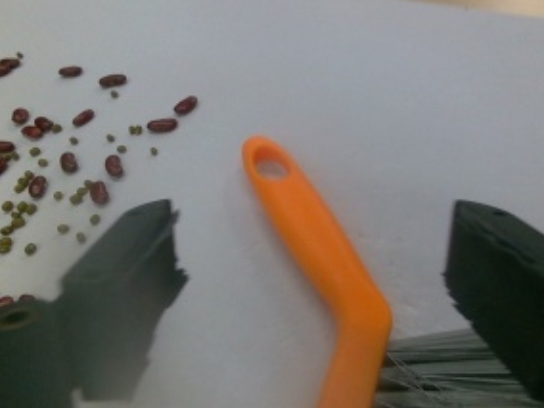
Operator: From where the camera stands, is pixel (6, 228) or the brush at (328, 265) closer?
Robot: brush at (328, 265)
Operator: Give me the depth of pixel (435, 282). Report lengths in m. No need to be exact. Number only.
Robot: 0.17
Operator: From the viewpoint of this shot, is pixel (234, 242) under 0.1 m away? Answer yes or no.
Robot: no
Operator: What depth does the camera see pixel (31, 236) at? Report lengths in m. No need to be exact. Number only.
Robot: 0.20
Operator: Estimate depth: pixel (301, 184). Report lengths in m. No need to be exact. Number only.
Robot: 0.19
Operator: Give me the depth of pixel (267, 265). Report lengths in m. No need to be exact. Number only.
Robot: 0.18
